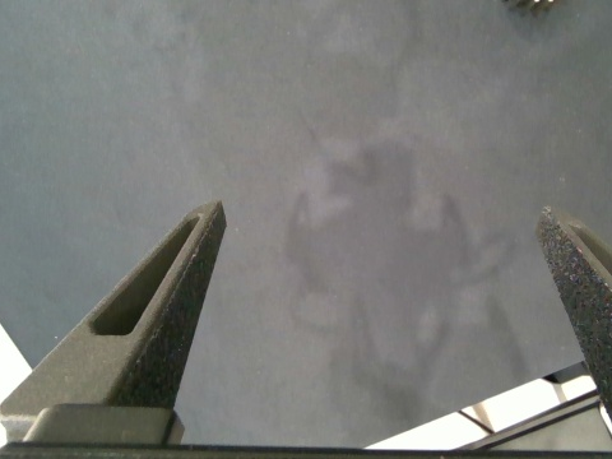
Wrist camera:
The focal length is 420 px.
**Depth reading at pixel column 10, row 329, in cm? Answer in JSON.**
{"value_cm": 35}

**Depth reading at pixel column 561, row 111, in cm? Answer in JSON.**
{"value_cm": 27}

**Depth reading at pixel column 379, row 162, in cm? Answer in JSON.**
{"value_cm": 29}

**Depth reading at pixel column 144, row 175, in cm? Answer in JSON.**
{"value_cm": 31}

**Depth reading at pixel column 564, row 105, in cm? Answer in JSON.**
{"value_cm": 27}

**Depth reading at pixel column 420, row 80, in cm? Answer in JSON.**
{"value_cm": 28}

